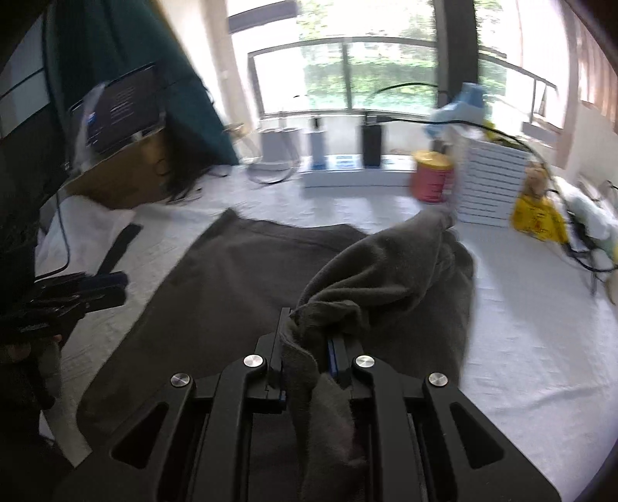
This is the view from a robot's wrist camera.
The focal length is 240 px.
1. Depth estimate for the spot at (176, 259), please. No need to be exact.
about 277 mm
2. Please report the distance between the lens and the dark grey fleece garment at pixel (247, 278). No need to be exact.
about 233 mm
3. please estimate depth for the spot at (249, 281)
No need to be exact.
about 230 mm
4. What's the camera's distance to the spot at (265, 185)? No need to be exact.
about 379 mm
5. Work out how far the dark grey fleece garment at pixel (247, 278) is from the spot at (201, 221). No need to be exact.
about 156 mm
